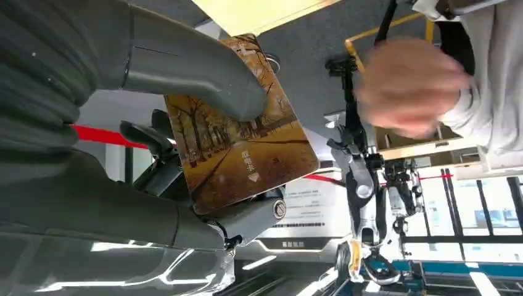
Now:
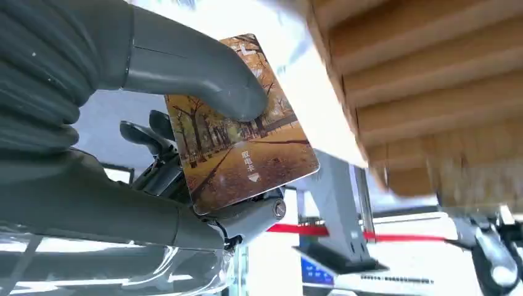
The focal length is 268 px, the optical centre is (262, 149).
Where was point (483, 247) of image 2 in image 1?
[353, 171]
